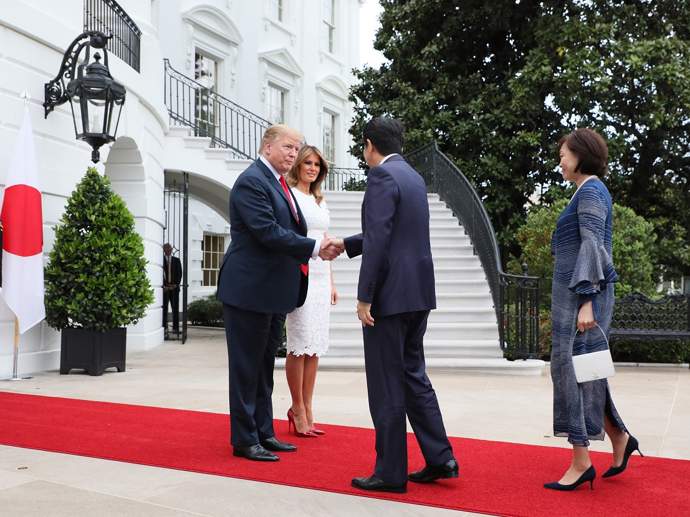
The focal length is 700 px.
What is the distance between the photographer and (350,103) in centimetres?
2458

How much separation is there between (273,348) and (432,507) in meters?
1.52

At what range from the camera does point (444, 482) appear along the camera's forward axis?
11.7 ft

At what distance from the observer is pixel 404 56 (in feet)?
52.1

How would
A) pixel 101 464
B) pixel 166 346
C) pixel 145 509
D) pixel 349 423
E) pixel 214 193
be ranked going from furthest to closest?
pixel 214 193, pixel 166 346, pixel 349 423, pixel 101 464, pixel 145 509

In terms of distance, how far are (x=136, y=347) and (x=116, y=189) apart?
2.41 meters

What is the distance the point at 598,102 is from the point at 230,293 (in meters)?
12.3

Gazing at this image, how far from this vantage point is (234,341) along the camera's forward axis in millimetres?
3972

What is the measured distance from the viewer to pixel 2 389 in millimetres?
6366

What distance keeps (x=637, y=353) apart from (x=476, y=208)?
3.15m

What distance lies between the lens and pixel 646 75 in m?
13.0

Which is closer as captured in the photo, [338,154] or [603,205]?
[603,205]

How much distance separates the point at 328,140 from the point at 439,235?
489 inches

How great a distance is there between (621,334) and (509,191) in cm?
647

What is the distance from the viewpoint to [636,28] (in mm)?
13740

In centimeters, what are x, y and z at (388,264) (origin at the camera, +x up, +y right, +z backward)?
(-3, 21, -344)

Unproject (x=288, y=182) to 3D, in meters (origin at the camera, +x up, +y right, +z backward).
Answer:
(0.54, -0.40, -4.92)

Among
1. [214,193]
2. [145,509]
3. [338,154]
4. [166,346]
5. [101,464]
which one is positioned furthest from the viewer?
[338,154]

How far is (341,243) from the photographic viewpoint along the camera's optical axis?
400cm

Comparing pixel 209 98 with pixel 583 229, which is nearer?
pixel 583 229

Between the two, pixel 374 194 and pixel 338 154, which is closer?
pixel 374 194

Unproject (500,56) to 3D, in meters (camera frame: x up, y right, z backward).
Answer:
(4.52, 3.48, -15.55)

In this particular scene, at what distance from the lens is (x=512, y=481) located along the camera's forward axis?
3.58 metres
